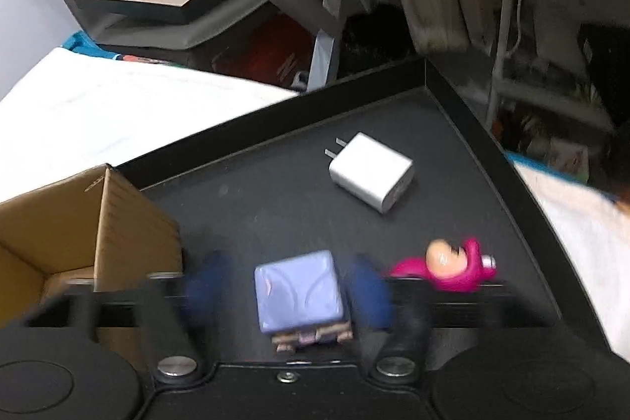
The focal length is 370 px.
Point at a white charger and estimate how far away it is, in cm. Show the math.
Pixel: (372, 180)
Edge pixels: (340, 151), (404, 192)
Size in pixels = sqrt((404 - 340)^2 + (192 - 151)^2) = 76 px
Real size: about 5.1 cm
Distance from the camera = focal length * real size / size in pixels = 370 * 5.1 / 76 = 24.8 cm
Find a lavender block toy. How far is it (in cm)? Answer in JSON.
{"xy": [300, 297], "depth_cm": 17.6}
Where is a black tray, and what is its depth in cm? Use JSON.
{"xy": [467, 120], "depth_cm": 24.1}
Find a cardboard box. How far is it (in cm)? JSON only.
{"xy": [28, 235], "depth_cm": 22.4}
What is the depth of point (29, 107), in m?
0.512
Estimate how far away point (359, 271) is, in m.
0.109
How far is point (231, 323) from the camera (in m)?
0.219
